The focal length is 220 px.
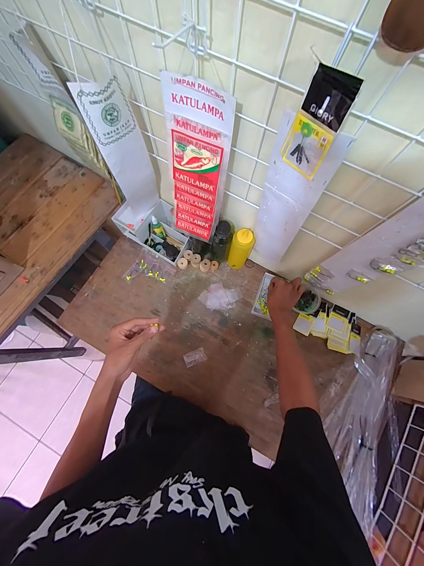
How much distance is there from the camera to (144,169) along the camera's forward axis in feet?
1.734

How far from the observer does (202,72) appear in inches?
12.46

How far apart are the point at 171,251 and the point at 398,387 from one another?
865 mm

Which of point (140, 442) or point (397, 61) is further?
point (140, 442)

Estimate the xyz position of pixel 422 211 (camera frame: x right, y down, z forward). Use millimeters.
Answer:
(289, -98, 303)

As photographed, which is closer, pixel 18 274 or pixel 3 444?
pixel 18 274

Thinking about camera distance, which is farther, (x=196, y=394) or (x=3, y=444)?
(x=3, y=444)

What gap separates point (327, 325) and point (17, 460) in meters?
1.999

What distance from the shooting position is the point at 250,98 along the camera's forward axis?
31.4 centimetres

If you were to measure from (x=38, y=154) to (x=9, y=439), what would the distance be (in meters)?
1.667

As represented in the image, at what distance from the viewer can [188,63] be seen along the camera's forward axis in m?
0.315

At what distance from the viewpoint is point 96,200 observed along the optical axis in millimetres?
724

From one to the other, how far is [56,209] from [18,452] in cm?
165.0

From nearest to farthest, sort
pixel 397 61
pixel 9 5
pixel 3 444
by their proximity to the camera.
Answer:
pixel 397 61 → pixel 9 5 → pixel 3 444

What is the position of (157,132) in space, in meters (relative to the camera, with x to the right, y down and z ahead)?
(-0.116, -0.323, 0.473)

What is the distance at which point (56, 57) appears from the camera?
0.422m

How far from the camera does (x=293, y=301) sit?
60.5 centimetres

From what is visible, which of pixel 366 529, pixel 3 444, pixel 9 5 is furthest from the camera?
pixel 3 444

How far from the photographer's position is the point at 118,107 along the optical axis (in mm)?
380

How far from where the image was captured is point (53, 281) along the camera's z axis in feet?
2.207

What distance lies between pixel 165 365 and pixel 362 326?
63.6cm

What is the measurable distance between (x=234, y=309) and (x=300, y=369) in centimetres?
30.4

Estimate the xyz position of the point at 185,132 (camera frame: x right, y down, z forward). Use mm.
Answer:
(-46, -259, 378)
